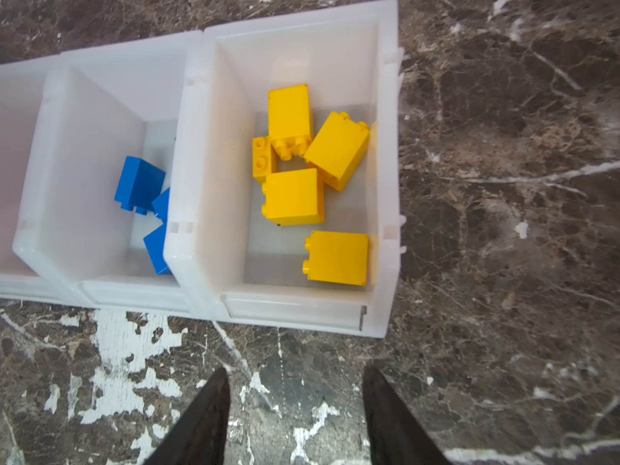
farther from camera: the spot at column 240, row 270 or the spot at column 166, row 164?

spot at column 166, row 164

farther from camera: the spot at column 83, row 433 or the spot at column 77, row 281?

spot at column 83, row 433

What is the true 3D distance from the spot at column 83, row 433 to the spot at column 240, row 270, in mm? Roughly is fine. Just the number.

205

